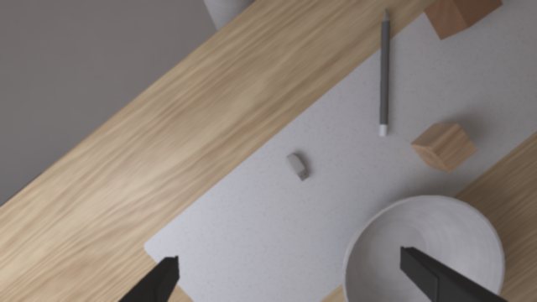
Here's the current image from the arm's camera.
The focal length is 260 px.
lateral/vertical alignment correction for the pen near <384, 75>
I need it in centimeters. About 13.3 cm right and 11.5 cm up.
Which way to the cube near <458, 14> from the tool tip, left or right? Right for the cube near <458, 14>.
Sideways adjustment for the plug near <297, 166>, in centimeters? Just about 3.1 cm right.
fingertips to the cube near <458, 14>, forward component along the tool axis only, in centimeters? Approx. 17.3 cm.
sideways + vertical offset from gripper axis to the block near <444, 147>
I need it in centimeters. Translate 18.9 cm right and 3.3 cm up.
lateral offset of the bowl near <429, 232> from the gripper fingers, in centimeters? I'd say 20.2 cm right.
